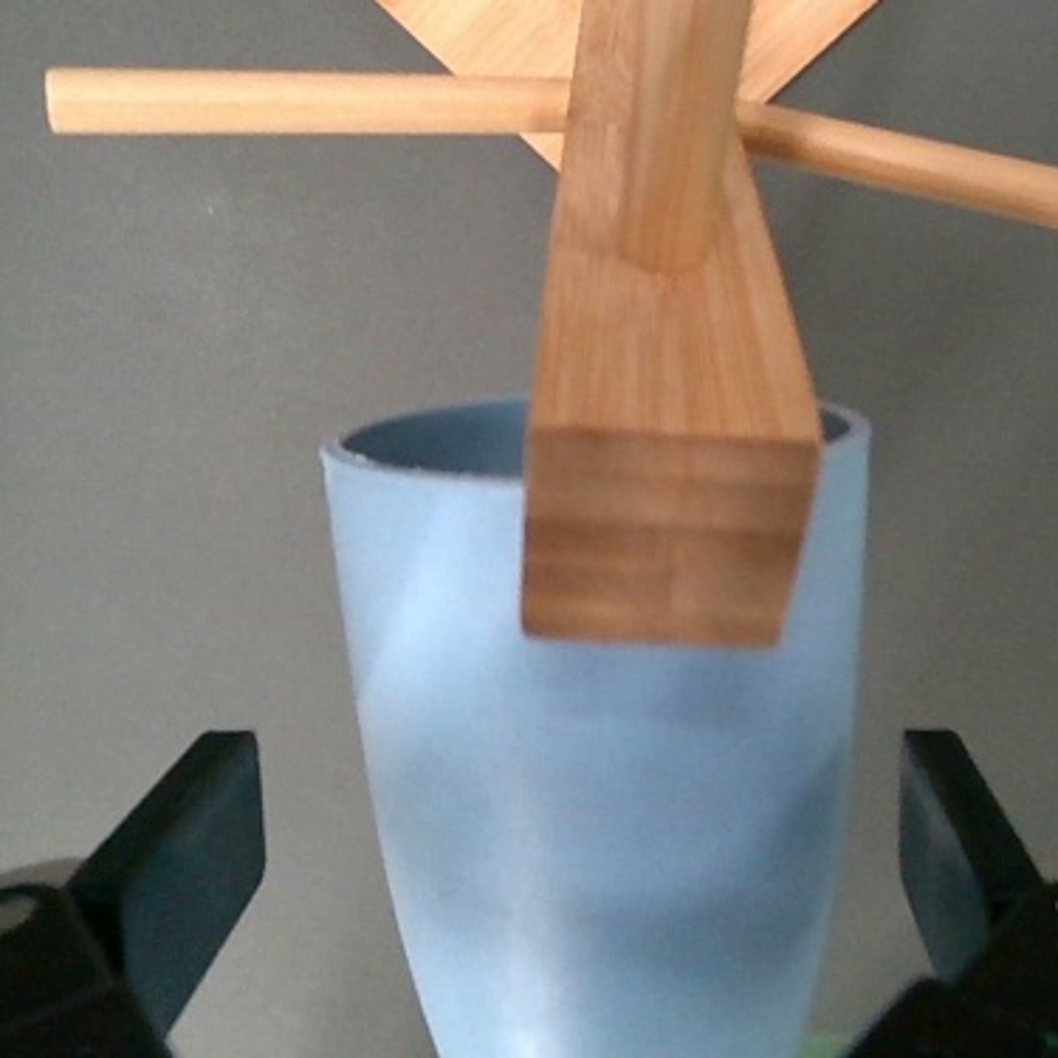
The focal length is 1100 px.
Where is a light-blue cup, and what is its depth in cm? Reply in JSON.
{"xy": [607, 816], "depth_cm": 13.6}
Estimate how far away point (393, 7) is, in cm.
38.8
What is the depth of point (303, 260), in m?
0.46
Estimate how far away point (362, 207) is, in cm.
44.3
